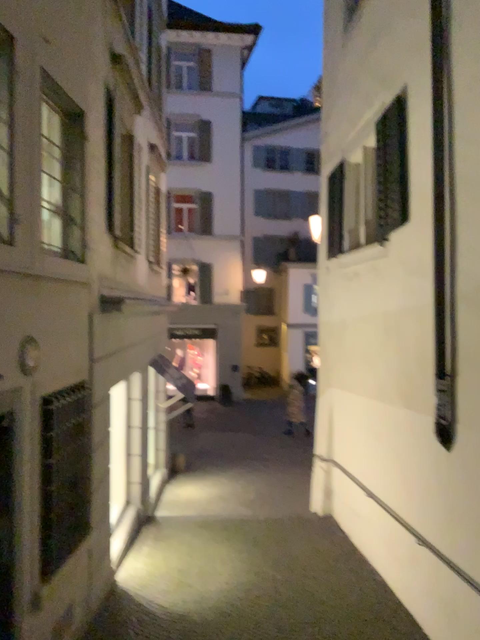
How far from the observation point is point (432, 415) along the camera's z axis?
183 inches

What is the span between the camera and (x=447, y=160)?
439cm

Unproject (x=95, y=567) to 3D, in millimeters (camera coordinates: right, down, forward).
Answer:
(-1298, 2294, 4805)

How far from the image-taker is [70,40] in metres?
4.35

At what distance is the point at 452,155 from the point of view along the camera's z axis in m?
4.33

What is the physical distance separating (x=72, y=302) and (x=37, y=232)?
824 mm

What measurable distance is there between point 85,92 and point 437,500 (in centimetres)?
477

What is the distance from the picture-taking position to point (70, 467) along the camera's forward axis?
13.9 ft

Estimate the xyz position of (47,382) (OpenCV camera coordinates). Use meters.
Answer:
(-1.40, 0.51, 3.90)

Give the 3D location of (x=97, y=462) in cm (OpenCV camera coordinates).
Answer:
(-127, 134, 479)

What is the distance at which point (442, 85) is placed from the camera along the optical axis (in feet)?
14.5

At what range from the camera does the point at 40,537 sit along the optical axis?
378 centimetres

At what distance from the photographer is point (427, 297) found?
4840 millimetres

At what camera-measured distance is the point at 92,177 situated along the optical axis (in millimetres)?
4914

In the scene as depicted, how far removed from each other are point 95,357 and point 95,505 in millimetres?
1311
